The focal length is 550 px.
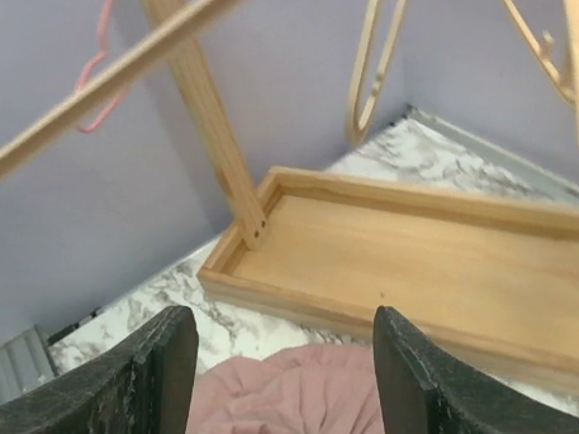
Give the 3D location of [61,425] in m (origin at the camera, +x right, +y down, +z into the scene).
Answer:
(-0.030, 0.027, 0.070)

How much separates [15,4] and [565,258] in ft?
2.346

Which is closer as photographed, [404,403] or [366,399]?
[404,403]

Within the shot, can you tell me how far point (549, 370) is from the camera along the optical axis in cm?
55.6

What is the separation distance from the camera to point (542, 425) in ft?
0.216

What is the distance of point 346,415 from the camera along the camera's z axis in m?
0.584

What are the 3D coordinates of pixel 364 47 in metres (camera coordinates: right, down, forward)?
(0.121, -0.271, 0.895)

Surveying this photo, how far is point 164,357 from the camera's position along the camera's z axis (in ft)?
0.369

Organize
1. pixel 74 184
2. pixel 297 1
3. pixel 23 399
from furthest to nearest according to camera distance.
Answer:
1. pixel 297 1
2. pixel 74 184
3. pixel 23 399

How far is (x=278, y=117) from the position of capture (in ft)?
2.937

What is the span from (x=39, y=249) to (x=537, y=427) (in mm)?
800

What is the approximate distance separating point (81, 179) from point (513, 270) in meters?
0.585

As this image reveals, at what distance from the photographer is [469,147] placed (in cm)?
89.9

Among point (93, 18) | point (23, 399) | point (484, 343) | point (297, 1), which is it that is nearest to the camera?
point (23, 399)

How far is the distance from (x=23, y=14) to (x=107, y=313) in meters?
0.419

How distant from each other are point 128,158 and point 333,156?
38.4 cm

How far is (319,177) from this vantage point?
2.794 ft

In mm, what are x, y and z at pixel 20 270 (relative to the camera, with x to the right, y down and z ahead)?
(-374, 75, 768)

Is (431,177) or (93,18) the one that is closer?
(93,18)

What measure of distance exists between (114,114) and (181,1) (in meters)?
0.191

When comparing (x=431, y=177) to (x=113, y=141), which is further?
(x=431, y=177)

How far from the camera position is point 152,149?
79.2 cm

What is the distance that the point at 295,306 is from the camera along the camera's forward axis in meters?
0.703
